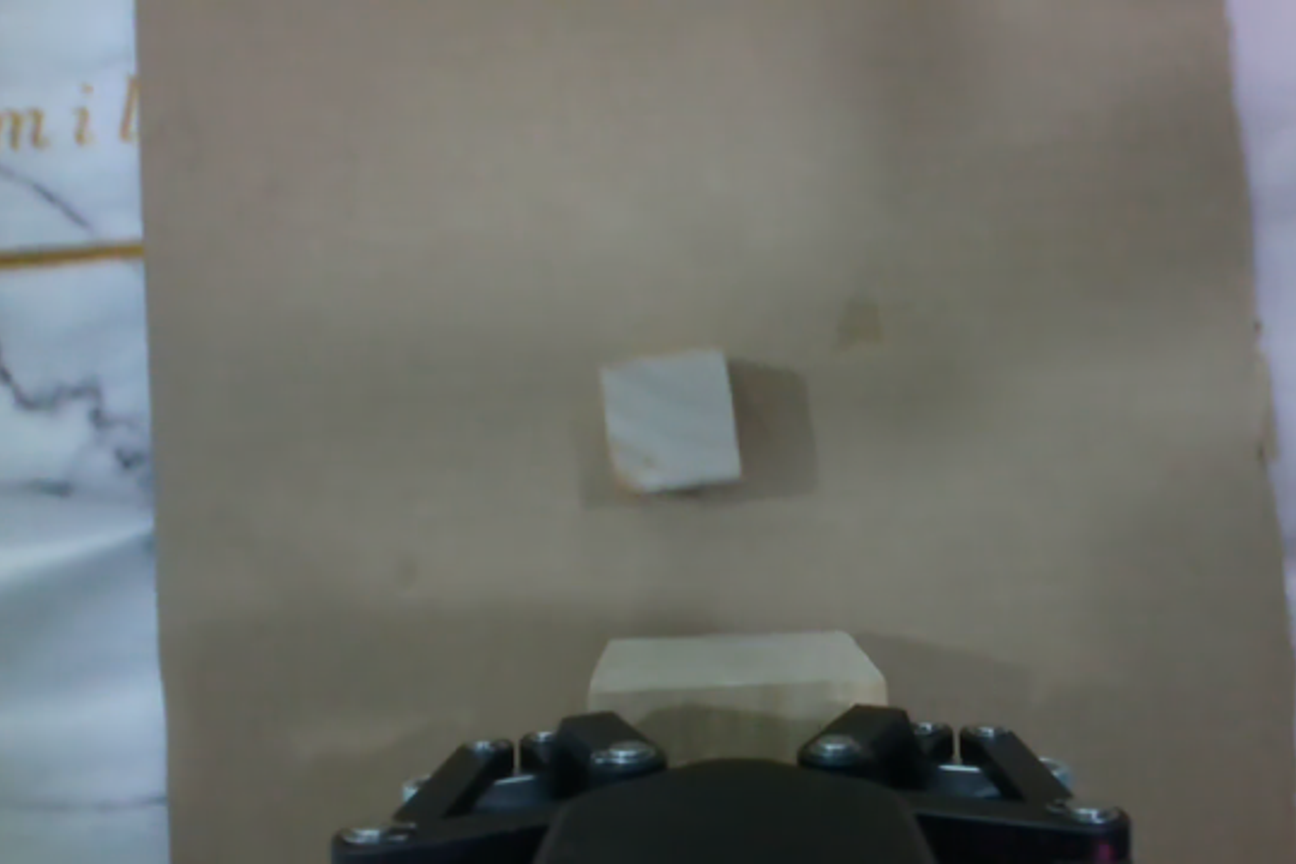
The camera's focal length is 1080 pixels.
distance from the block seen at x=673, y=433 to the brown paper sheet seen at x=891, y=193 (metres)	0.091
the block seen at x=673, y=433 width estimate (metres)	0.029
